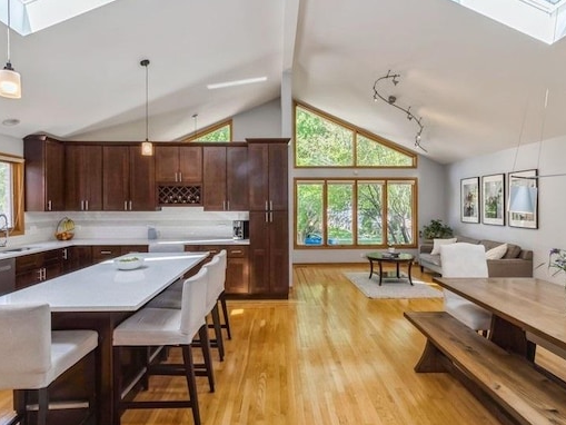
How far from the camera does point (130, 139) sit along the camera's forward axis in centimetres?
624

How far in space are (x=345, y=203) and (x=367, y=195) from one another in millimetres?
540

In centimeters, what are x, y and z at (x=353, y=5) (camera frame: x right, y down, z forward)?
(73, -216, 390)

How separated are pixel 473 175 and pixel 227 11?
228 inches

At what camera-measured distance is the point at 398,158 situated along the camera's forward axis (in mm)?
8559

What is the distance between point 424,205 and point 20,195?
763 cm

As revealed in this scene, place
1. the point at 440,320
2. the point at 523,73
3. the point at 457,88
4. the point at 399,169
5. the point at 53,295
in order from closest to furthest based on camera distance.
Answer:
the point at 53,295 < the point at 440,320 < the point at 523,73 < the point at 457,88 < the point at 399,169

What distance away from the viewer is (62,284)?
248cm

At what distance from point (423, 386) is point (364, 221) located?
233 inches

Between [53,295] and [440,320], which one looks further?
[440,320]

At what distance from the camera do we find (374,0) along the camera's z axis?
3.73m

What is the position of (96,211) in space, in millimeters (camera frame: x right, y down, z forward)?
(-2884, -7, 5669)

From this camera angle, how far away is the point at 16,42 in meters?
3.10

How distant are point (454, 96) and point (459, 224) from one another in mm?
3681

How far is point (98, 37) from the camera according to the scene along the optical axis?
11.2 ft

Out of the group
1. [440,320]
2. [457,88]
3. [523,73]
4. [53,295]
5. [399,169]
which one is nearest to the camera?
[53,295]

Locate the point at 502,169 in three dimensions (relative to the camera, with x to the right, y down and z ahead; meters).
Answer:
(3.78, -0.74, 6.44)

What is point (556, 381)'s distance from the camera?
2.05m

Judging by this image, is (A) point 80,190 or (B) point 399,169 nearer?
(A) point 80,190

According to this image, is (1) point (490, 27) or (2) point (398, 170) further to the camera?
(2) point (398, 170)

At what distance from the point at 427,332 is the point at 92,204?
189 inches

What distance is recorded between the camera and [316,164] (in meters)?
8.45

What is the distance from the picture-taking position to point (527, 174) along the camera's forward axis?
581 cm
